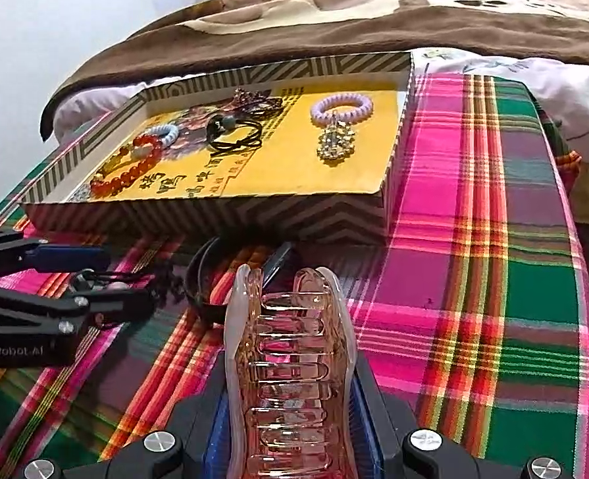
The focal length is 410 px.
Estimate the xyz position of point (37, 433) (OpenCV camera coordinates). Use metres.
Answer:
(-0.139, 0.103, 0.168)

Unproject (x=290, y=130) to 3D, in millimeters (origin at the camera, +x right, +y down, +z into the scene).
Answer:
(-3, -92, 334)

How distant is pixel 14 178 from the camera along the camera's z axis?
1.28 m

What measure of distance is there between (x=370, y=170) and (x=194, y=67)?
0.60m

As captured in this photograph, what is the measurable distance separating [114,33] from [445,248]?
6.439ft

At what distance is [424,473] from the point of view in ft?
0.22

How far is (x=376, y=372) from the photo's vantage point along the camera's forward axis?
16.1 centimetres

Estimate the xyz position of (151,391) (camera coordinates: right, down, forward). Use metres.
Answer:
(-0.069, 0.073, 0.177)

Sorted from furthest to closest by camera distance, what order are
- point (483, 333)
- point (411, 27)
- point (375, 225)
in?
point (411, 27) > point (375, 225) > point (483, 333)

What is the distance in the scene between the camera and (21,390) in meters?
0.19

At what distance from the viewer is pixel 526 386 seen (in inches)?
5.37

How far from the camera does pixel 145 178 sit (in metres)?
0.33

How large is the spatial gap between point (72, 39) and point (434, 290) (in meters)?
1.83

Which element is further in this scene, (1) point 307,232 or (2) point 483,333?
(1) point 307,232

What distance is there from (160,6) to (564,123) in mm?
2094

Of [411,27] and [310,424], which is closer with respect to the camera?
[310,424]

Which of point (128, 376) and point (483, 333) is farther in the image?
point (128, 376)

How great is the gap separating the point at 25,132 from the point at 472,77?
1.56m

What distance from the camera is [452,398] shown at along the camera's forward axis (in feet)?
0.47

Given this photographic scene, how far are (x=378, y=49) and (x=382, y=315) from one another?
22.29 inches

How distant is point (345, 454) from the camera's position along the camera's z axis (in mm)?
93

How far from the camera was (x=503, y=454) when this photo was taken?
12.0 centimetres

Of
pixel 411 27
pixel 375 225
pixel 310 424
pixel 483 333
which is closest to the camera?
pixel 310 424
